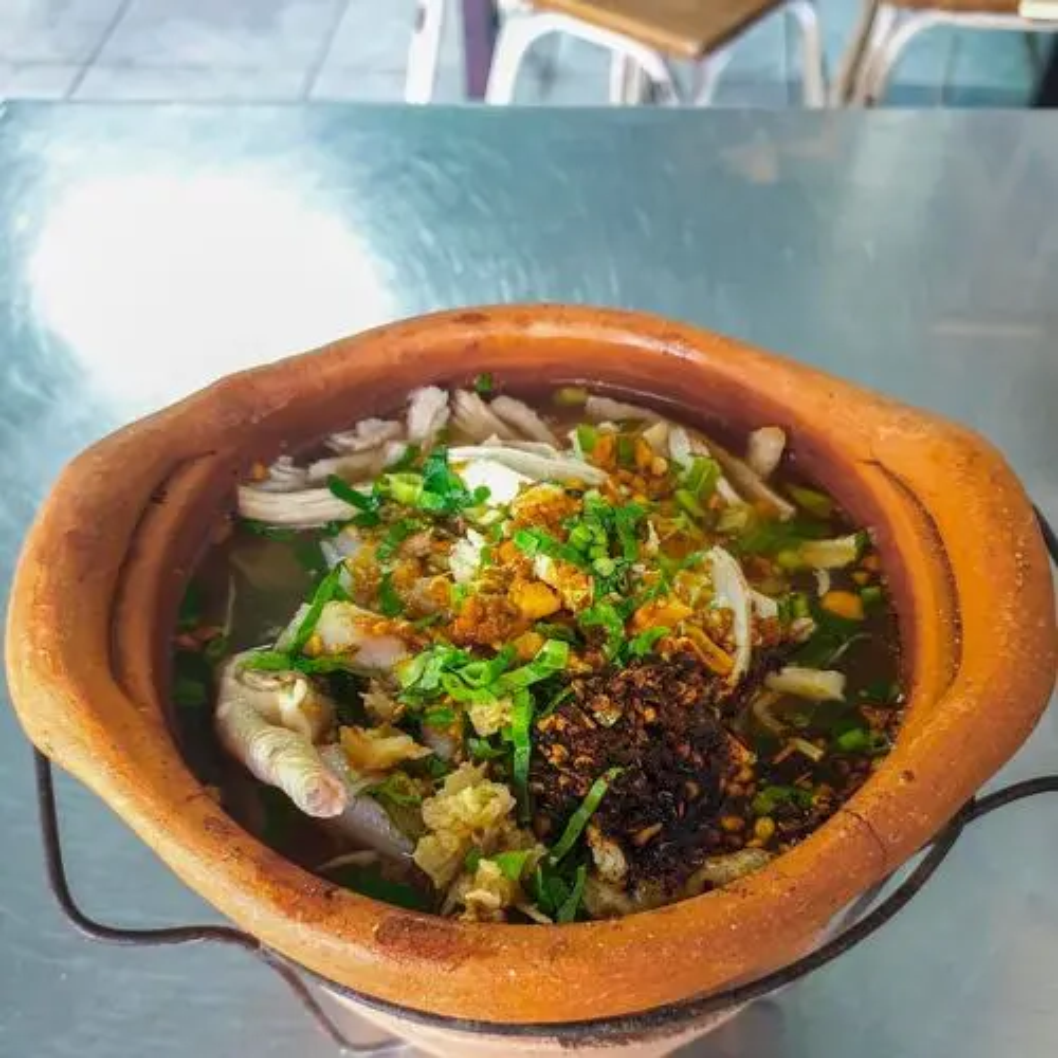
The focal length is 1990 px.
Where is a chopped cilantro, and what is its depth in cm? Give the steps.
Pixel: (582, 815)
Opposite edges: (553, 862), (614, 769)
Apparent span = √((614 - 553)² + (862 - 769)²) = 111 px
Physical span ≈ 2.2 cm
Distance = focal length × physical span / apparent span = 1990 × 2.2 / 111 = 39.4 cm
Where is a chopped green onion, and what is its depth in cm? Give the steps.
Pixel: (521, 748)
Opposite edges: (521, 690), (523, 822)
Apparent span = √((523 - 521)² + (822 - 690)²) = 132 px
Physical span ≈ 2.6 cm
Distance = focal length × physical span / apparent span = 1990 × 2.6 / 132 = 39.2 cm
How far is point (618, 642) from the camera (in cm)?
40.8
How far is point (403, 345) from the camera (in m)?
0.461
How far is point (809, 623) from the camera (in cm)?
43.3
